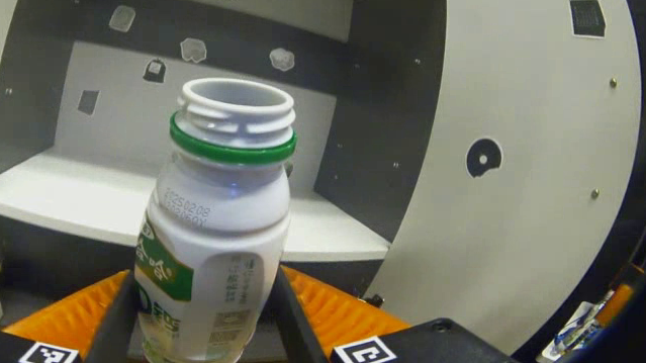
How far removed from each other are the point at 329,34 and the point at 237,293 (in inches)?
23.01

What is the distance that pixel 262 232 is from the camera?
0.09 m

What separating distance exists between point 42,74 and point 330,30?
507mm

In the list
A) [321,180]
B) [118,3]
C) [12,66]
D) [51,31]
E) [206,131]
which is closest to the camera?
[206,131]

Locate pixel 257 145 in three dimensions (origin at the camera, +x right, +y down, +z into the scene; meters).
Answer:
(-0.016, -0.010, 0.077)

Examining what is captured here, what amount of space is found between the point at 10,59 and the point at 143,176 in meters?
0.28

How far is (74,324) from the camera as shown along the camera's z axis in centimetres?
7.8

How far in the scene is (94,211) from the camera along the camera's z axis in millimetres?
257

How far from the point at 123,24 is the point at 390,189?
50.6 cm

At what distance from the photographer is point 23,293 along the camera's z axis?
26.5 centimetres

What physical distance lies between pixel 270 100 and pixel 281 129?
17 mm

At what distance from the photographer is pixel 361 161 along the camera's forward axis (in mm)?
526

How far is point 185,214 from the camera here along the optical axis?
3.20 inches

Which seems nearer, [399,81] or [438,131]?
[438,131]

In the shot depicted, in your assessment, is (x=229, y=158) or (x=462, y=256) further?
(x=462, y=256)

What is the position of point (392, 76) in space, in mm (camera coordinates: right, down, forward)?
(115, -171, 466)

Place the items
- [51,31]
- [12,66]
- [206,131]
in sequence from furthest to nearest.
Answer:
[51,31] → [12,66] → [206,131]

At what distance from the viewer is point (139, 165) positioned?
1.551ft

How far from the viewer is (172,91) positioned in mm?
466

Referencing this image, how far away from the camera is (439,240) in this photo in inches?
13.47

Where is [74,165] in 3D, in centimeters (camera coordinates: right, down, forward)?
(-34.4, -1.2, 35.7)

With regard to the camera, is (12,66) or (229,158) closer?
(229,158)
